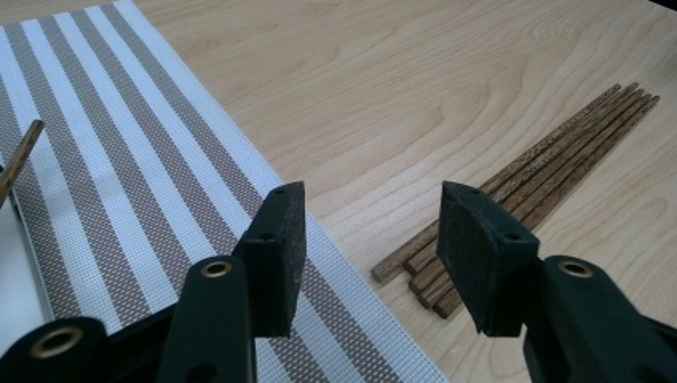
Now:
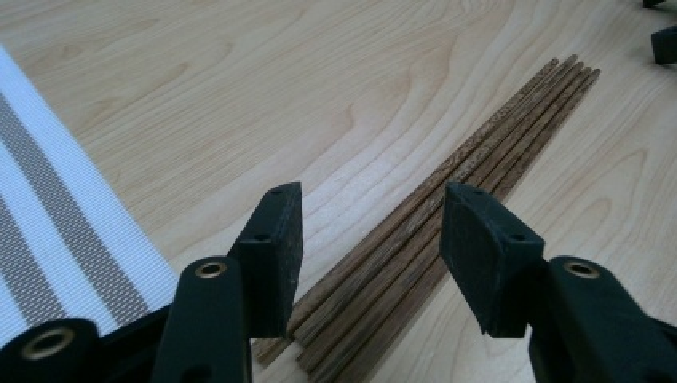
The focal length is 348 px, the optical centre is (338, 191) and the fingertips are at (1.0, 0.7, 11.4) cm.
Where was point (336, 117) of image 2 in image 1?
[430, 112]
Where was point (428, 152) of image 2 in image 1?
[507, 147]
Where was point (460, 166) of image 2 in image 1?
[536, 159]
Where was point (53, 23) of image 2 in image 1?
[197, 21]
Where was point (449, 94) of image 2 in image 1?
[523, 105]
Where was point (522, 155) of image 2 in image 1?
[589, 157]
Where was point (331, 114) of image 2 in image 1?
[425, 109]
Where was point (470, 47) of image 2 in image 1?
[540, 68]
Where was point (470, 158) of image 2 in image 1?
[544, 154]
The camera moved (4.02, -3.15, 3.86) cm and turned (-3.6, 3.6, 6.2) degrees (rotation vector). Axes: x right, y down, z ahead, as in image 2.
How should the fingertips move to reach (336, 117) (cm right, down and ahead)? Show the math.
In image 1: (430, 112)
Lens distortion: small
With the camera's turn undone = (430, 112) rotated by (3.6, -3.6, -6.2) degrees = (398, 82)
Shift in x = 398 - 336 = 62 px
Pixels from centre = 398 - 338 = 60 px
Depth = (focal length · move right - pixels from centre · move ahead) / shift = (348 · 4.02 - 60 · 3.86) / 62 = (1398.96 - 231.6) / 62 = 1167.36 / 62 = 18.8 cm
Right of the camera = (x - centre x) · depth / focal length = (336 - 338) · 18.8 / 348 = -0.1 cm
Down from the camera = (y - centre y) · depth / focal length = (117 - 191) · 18.8 / 348 = -4.0 cm
From the fingertips = (right, down, depth) - fingertips = (-0.1, -4.0, 18.8) - (1.0, 0.7, 11.4) = (-1.1, -4.7, 7.4) cm
Between the fingers? no
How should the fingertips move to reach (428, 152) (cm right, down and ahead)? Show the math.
In image 1: (507, 147)
Lens distortion: small
With the camera's turn undone = (507, 147) rotated by (3.6, -3.6, -6.2) degrees = (476, 110)
Shift in x = 476 - 428 = 48 px
Pixels from centre = 476 - 338 = 138 px
Depth = (focal length · move right - pixels from centre · move ahead) / shift = (348 · 4.02 - 138 · 3.86) / 48 = (1398.96 - 532.68) / 48 = 866.28 / 48 = 18.0 cm
Right of the camera = (x - centre x) · depth / focal length = (428 - 338) · 18.0 / 348 = 4.7 cm
Down from the camera = (y - centre y) · depth / focal length = (152 - 191) · 18.0 / 348 = -2.0 cm
From the fingertips = (right, down, depth) - fingertips = (4.7, -2.0, 18.0) - (1.0, 0.7, 11.4) = (3.7, -2.7, 6.6) cm
Between the fingers? no
